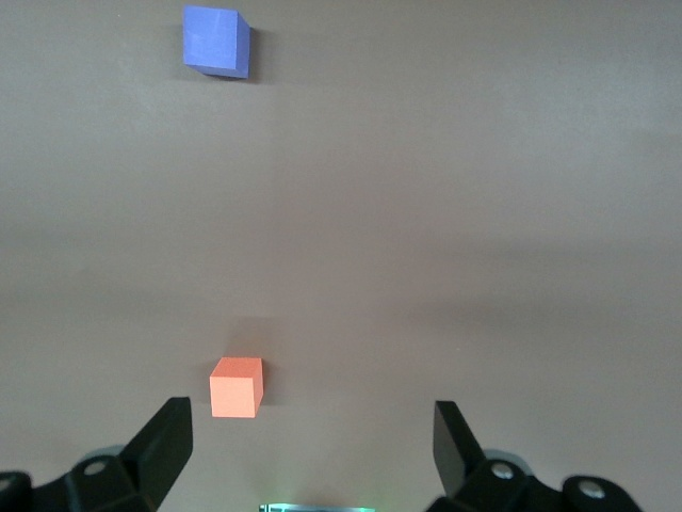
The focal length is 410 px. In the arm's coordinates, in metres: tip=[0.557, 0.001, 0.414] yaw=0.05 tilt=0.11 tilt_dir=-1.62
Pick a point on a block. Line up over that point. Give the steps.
Block: at (236, 379)
Going straight down, the gripper lands at: (336, 231)
Offset right in the picture ≈ -0.140 m
Offset up in the picture ≈ -0.192 m
Picture right, in the arm's axes = (cos(yaw), sin(yaw)) = (cos(0.05), sin(0.05)) = (0.999, 0.050)
Picture up, in the arm's axes = (-sin(yaw), cos(yaw)) = (-0.050, 0.999)
Move = offset right * picture right + offset up * picture up = -0.140 * (0.999, 0.050) + (-0.192) * (-0.050, 0.999) = (-0.130, -0.199) m
New position = tip + move = (0.557, 0.001) + (-0.130, -0.199) = (0.427, -0.198) m
Length of the move = sqrt((-0.130)^2 + (-0.199)^2) = 0.238 m
Already lined up (within 0.02 m)? 0.238 >= 0.02, so no
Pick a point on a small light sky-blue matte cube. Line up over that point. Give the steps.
Small light sky-blue matte cube: at (216, 34)
Going straight down, the gripper lands at: (336, 231)
Offset right in the picture ≈ -0.127 m
Offset up in the picture ≈ 0.235 m
Picture right, in the arm's axes = (cos(yaw), sin(yaw)) = (cos(0.05), sin(0.05)) = (0.999, 0.050)
Picture up, in the arm's axes = (-sin(yaw), cos(yaw)) = (-0.050, 0.999)
Move = offset right * picture right + offset up * picture up = -0.127 * (0.999, 0.050) + 0.235 * (-0.050, 0.999) = (-0.139, 0.228) m
New position = tip + move = (0.557, 0.001) + (-0.139, 0.228) = (0.418, 0.229) m
Length of the move = sqrt((-0.139)^2 + 0.228^2) = 0.267 m
Already lined up (within 0.02 m)? 0.267 >= 0.02, so no
